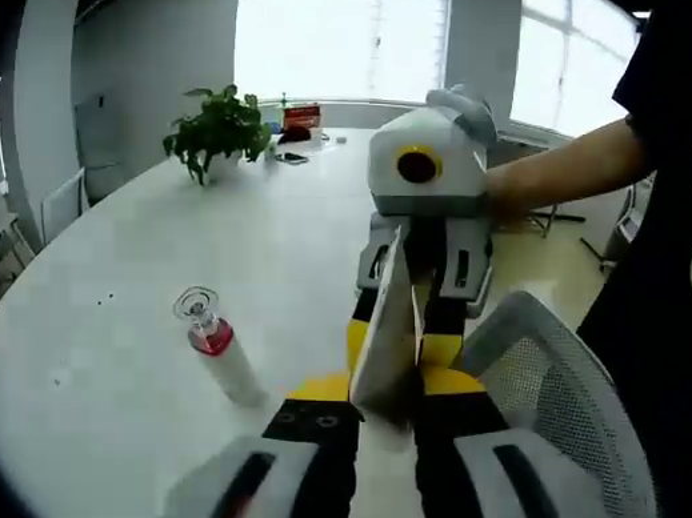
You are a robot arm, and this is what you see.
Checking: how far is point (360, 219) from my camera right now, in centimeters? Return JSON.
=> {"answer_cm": 68.7}
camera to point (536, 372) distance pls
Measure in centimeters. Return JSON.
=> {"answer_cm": 21.5}
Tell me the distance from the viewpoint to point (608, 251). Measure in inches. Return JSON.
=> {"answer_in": 62.6}
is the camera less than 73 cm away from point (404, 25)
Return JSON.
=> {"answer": false}
